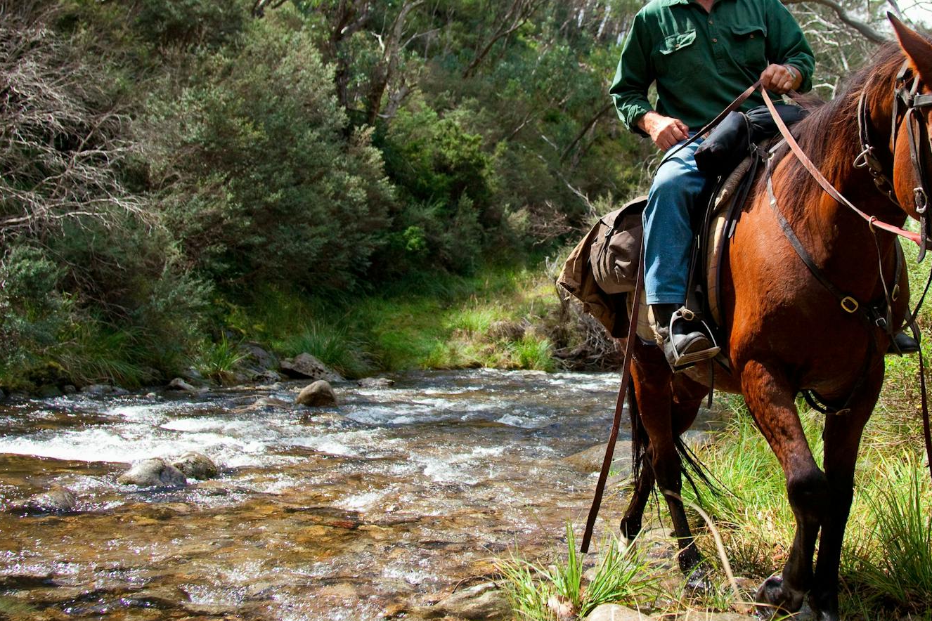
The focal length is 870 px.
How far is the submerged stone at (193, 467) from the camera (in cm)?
682.0
